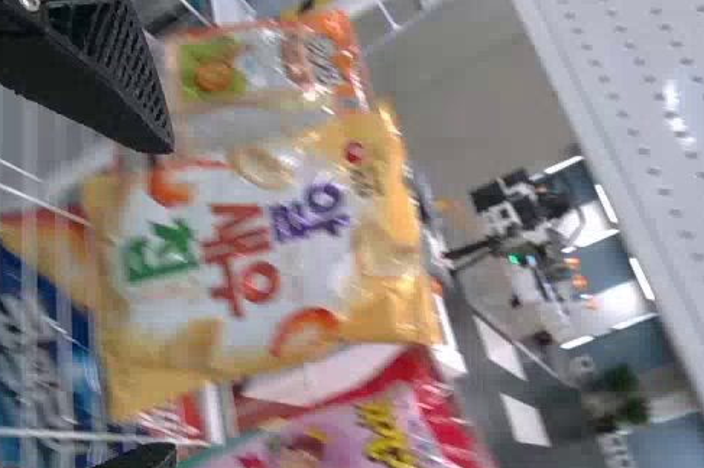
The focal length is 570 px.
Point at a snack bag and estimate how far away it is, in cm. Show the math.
Location: (253, 254)
Edge pixels: (102, 277), (417, 223)
Size in pixels = sqrt((417 - 102)^2 + (277 - 223)^2) = 320 px
Actual size ≈ 22.3 cm
Depth = focal length * actual size / size in pixels = 570 * 22.3 / 320 = 39.7 cm
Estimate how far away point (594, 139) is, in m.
0.385
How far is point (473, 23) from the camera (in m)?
1.841
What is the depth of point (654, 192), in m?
0.361
